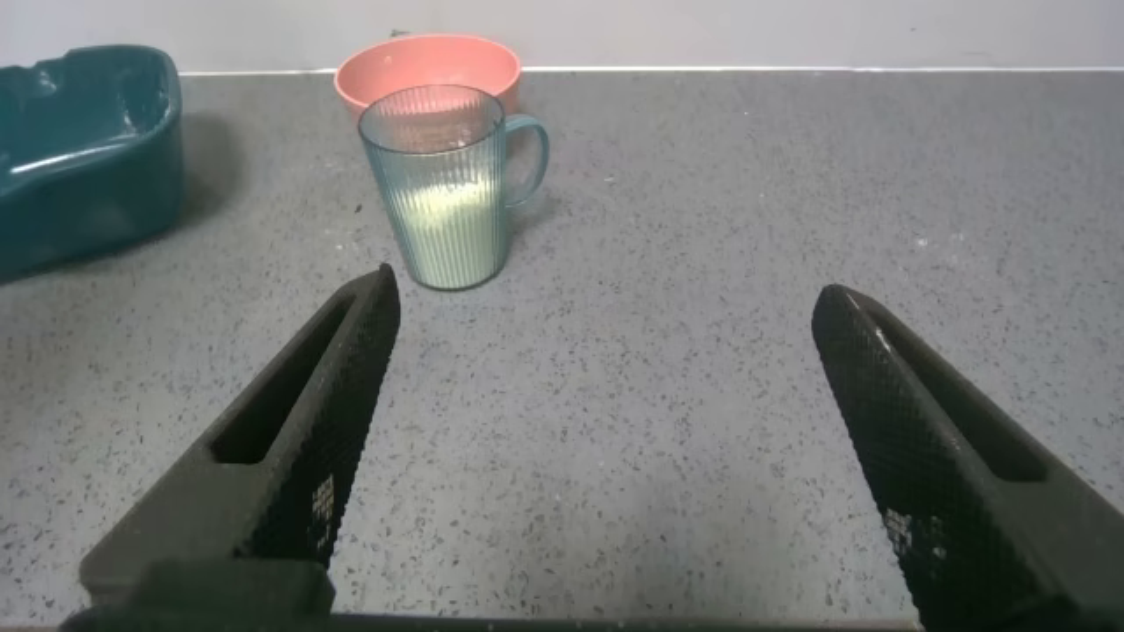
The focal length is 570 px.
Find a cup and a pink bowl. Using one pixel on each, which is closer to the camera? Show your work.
Cup: at (434, 129), depth ≈ 37.0 cm
Pink bowl: at (418, 60), depth ≈ 51.5 cm
Comparison: 37.0 < 51.5
Answer: cup
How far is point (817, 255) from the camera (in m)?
0.411
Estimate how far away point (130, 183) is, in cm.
37.8
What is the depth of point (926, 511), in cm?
8.3
